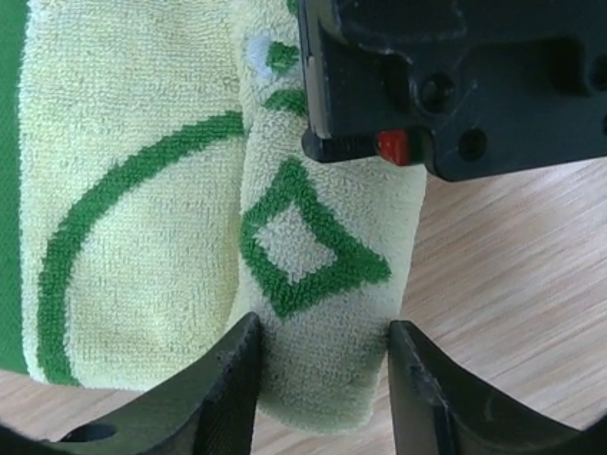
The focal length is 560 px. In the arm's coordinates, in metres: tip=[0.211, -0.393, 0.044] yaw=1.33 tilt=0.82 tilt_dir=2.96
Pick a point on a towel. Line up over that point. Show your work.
Towel: pixel (143, 205)
Going straight down, the gripper lands at: (327, 330)
Error right in the picture ≈ -0.053 m
Error up in the picture ≈ 0.033 m
Picture right, in the arm's axes = (cos(yaw), sin(yaw)) = (cos(1.33), sin(1.33)) = (0.238, 0.971)
Picture up, in the arm's axes = (-sin(yaw), cos(yaw)) = (-0.971, 0.238)
Move = error right × picture right + error up × picture up = -0.053 × (0.238, 0.971) + 0.033 × (-0.971, 0.238) = (-0.045, -0.044) m
Goal = tip + move = (0.211, -0.393) + (-0.045, -0.044) = (0.166, -0.437) m
Distance to move = √((-0.045)² + (-0.044)²) = 0.063 m
Lined up already (within 0.02 m)? 0.063 ≥ 0.02, so no
